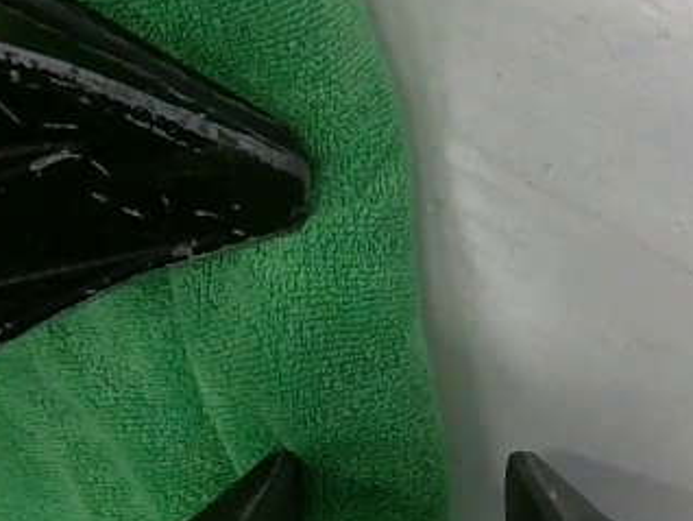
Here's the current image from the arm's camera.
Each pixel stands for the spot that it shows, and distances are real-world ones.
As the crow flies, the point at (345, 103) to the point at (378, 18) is 23 millimeters.
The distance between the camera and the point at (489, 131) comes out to 145 millimeters.
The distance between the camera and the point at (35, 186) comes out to 115 millimeters.
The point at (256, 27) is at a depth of 129 millimeters.
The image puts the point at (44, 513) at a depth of 192 millimeters.
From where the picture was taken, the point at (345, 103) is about 136 millimeters away.
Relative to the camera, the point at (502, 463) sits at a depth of 155 millimeters.
